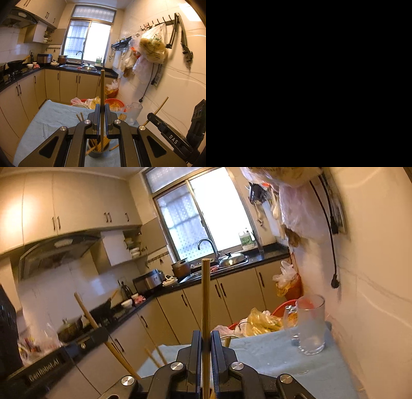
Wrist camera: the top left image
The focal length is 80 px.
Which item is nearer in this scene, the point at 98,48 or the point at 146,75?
the point at 146,75

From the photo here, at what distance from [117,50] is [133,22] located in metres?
0.723

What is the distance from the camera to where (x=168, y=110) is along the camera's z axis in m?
0.371

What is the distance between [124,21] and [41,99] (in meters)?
2.496

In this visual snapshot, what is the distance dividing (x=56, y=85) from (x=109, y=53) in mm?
1379

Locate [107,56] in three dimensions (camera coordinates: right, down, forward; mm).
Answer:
(127, -686, 1805)

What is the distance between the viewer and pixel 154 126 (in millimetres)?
445

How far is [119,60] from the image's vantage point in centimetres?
141.2

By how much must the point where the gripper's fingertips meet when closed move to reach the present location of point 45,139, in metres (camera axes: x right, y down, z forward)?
(-0.272, 0.222, 0.102)

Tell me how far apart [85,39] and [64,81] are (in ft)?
3.722

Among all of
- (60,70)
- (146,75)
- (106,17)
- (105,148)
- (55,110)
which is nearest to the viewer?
(105,148)

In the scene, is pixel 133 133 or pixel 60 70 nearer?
pixel 133 133

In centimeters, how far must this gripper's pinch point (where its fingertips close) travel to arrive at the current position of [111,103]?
88.5

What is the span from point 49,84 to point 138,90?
156.5 cm

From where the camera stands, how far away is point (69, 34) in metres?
1.610

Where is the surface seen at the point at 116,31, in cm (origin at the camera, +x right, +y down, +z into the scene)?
(36.1, -136.9, 161.4)

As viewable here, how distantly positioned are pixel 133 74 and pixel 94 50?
4.352ft

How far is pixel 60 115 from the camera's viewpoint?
1.393 ft

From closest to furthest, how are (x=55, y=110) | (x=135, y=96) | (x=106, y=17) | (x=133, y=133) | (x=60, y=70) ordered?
1. (x=133, y=133)
2. (x=55, y=110)
3. (x=135, y=96)
4. (x=60, y=70)
5. (x=106, y=17)

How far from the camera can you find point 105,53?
1.861 meters

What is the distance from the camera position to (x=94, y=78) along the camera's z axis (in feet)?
4.656

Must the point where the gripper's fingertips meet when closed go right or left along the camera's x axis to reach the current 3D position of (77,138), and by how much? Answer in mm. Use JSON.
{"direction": "left", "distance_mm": 18}

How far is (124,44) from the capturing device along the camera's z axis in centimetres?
115.7

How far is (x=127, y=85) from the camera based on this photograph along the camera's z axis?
1.047 meters

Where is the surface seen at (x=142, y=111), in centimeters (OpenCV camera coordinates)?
(37.3, 24.6, 64.9)

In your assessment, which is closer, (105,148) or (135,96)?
(105,148)

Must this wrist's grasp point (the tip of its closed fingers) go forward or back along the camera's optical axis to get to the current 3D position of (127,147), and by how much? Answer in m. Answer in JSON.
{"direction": "back", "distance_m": 0.091}
